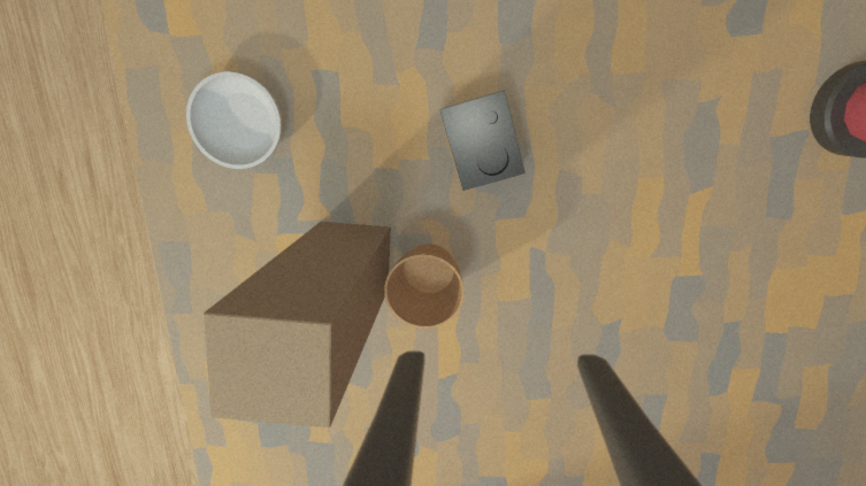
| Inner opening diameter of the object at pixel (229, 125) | 8.4 cm |
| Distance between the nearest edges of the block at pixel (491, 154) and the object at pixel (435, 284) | 6.4 cm |
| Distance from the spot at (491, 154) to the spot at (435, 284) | 15.4 cm |
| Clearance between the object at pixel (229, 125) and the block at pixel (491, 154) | 15.4 cm |
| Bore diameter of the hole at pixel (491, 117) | 1.2 cm |
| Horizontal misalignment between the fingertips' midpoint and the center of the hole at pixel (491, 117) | 5.0 cm |
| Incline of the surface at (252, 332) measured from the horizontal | 0 degrees |
